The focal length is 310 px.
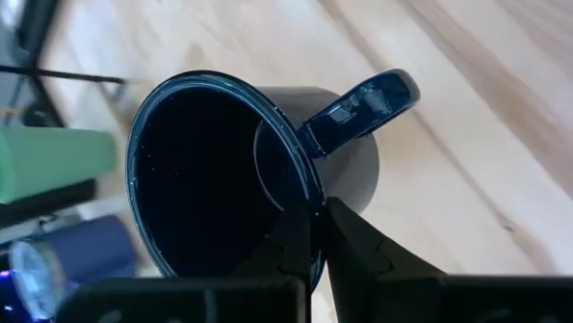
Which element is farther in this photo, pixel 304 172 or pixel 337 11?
pixel 337 11

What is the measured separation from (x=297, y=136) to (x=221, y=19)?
0.31 metres

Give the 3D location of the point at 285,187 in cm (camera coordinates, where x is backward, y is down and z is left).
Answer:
(-16.8, 1.4, 0.0)

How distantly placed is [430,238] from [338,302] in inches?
8.65

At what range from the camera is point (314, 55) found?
301mm

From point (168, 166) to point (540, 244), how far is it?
0.864ft

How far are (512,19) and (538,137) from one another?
0.281 feet

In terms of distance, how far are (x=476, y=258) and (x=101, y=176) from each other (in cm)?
47.3

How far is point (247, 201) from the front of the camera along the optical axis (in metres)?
0.17

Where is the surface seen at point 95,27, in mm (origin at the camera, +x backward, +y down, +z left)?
(-489, -211, 301)

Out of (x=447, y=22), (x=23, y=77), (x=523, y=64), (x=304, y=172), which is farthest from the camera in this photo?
(x=23, y=77)

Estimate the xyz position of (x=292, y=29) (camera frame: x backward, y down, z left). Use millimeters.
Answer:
(-310, -132, -6)

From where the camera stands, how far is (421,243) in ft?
0.90

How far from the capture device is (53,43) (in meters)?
0.57

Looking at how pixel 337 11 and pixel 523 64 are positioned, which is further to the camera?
pixel 337 11

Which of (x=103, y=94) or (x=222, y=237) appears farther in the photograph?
(x=103, y=94)

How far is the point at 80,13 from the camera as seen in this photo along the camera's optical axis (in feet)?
1.66

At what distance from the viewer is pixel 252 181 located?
176mm

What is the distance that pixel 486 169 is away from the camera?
23.9 centimetres

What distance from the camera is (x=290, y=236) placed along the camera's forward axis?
0.08 m

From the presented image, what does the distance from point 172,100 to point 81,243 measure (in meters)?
0.36

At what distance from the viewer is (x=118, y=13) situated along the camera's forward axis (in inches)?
17.82

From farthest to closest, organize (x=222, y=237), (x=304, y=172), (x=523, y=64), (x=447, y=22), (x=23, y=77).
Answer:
1. (x=23, y=77)
2. (x=447, y=22)
3. (x=523, y=64)
4. (x=222, y=237)
5. (x=304, y=172)
